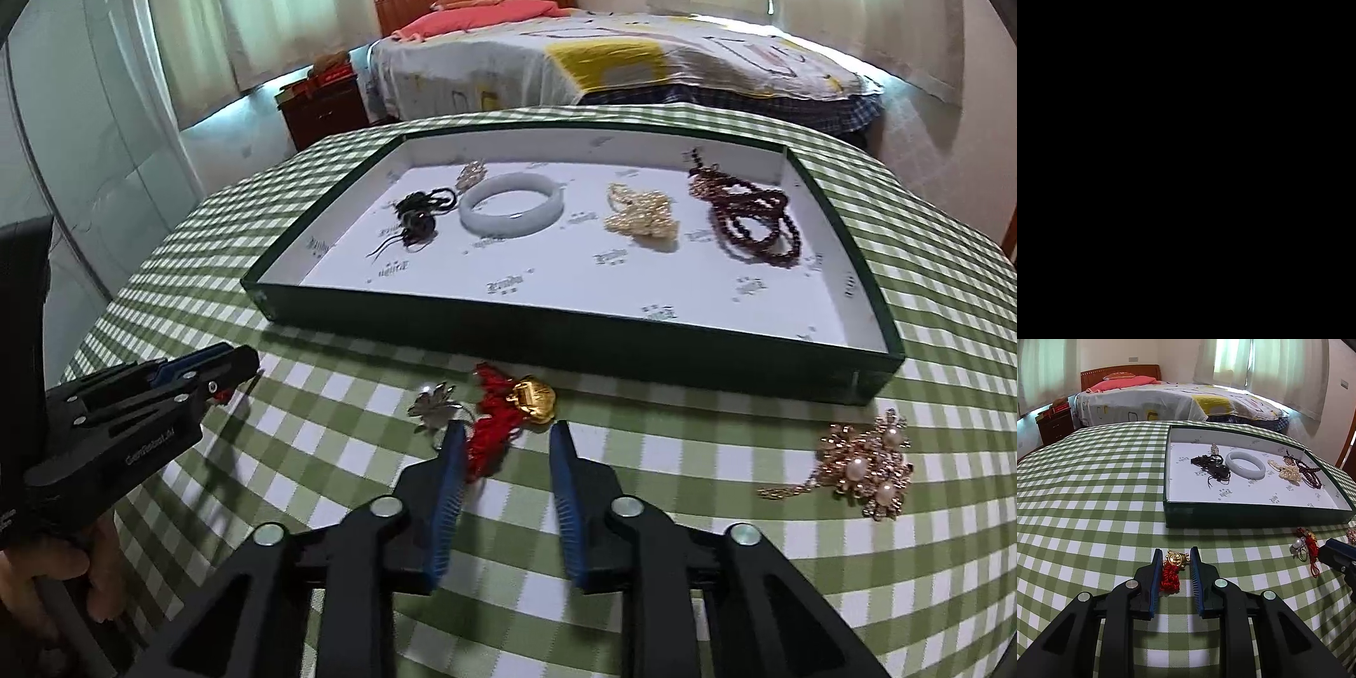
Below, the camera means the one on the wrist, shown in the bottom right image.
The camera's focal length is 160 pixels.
Q: Please give distance of the gold charm near (1175, 560) from the spot at (1077, 461).
A) 232 centimeters
B) 53 centimeters
C) 26 centimeters
D) 111 centimeters
A: C)
Q: Compared with the spot at (1137, 522), is the gold charm near (1175, 560) closer to the camera?
A) No
B) Yes
A: B)
Q: depth of the spot at (1125, 409)
A) 133 centimeters
B) 74 centimeters
A: B)
